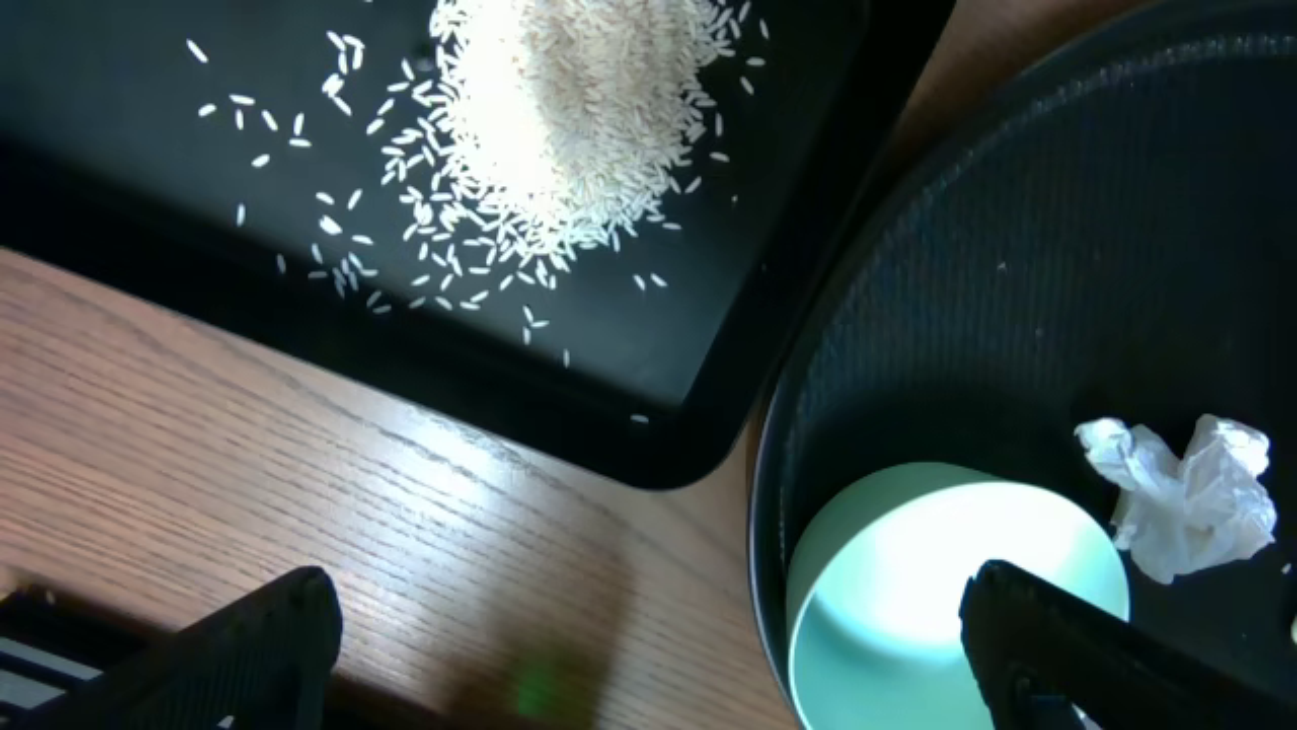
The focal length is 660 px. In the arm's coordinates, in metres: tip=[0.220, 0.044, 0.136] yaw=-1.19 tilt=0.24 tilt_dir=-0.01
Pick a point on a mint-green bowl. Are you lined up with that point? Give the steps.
Mint-green bowl: at (898, 540)
Where the gripper would land: (613, 362)
Error right in the picture: about 0.113 m
Error up in the picture: about -0.072 m
Picture right, in the arm's axes = (cos(yaw), sin(yaw)) = (cos(-1.19), sin(-1.19)) = (0.372, -0.928)
Picture up, in the arm's axes = (-sin(yaw), cos(yaw)) = (0.928, 0.372)
Move = error right * picture right + error up * picture up = 0.113 * (0.372, -0.928) + (-0.072) * (0.928, 0.372) = (-0.025, -0.132) m
Goal = tip + move = (0.220, 0.044) + (-0.025, -0.132) = (0.195, -0.088) m
Distance to move = sqrt((-0.025)^2 + (-0.132)^2) = 0.134 m
Lined up (within 0.02 m)? 0.134 >= 0.02, so no
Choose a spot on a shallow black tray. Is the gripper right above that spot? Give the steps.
Shallow black tray: at (128, 175)
Where the gripper would land: (613, 362)
Error right in the picture: about -0.157 m
Error up in the picture: about 0.063 m
Picture right, in the arm's axes = (cos(yaw), sin(yaw)) = (cos(-1.19), sin(-1.19)) = (0.372, -0.928)
Picture up, in the arm's axes = (-sin(yaw), cos(yaw)) = (0.928, 0.372)
Move = error right * picture right + error up * picture up = -0.157 * (0.372, -0.928) + 0.063 * (0.928, 0.372) = (0.000, 0.169) m
Goal = tip + move = (0.220, 0.044) + (0.000, 0.169) = (0.220, 0.213) m
Distance to move = sqrt(0.000^2 + 0.169^2) = 0.169 m
Lined up (within 0.02 m)? 0.169 >= 0.02, so no
